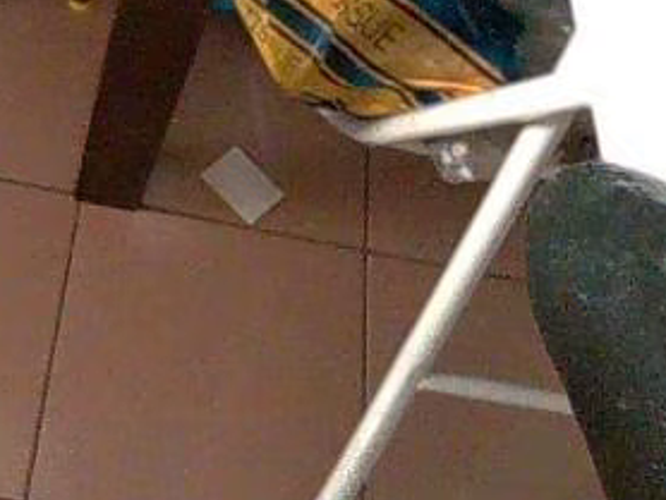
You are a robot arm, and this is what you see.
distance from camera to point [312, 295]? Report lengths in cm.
Depth: 93.4 centimeters.
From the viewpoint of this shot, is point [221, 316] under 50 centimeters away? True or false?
false
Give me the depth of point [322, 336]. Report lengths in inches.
36.2 inches.
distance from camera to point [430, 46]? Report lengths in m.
Roughly 0.765 meters.
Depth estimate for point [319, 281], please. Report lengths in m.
About 0.945 meters from the camera.
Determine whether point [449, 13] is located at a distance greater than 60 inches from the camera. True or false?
false
